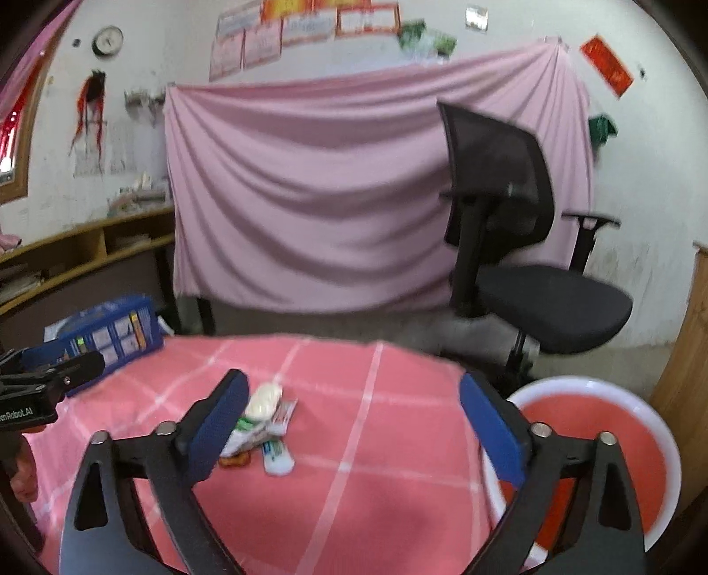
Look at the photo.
<question>For this image, determine the depth of the surface at (469, 481).</question>
<answer>15.9cm</answer>
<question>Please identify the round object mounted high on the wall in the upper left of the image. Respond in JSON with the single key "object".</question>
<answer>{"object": "wall clock"}</answer>
<question>The desk located at (390, 487) vs the black office chair located at (509, 230), which is nearer the lens?</question>
<answer>The desk</answer>
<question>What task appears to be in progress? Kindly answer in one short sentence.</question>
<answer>Grippers appear to be positioned to pick up or sort the small items on the cloth-covered surface.</answer>
<question>If I'm looking through this camera, how far away is the pink sheet located at (310, 190)?</question>
<answer>95.6cm</answer>
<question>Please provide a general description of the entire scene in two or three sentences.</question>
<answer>The photograph shows a room with pale walls, where a surface covered in pink checked cloth holds a small cluster of items and a blue box. Behind it are a large hanging pink cloth, a black swivel chair and a wooden shelf, with papers and a clock mounted on the wall above. A gripper's two jaws are visible in the foreground, and part of another gripper device and a hand appear at the left edge.</answer>
